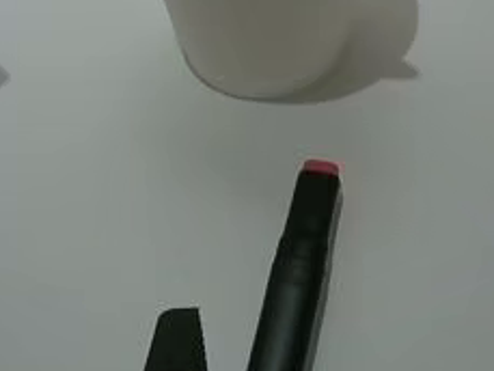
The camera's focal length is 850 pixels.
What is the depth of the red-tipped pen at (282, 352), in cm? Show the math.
True size ≈ 1.7 cm
Edges: (252, 345), (313, 359)
Size in pixels = √((313 - 252)² + (359 - 345)²) = 63 px
Distance from the camera = focal length · true size / size in pixels = 850 · 1.7 / 63 = 22.9 cm
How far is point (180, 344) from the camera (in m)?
0.159
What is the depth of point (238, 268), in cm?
26.0
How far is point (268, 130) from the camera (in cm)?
29.3
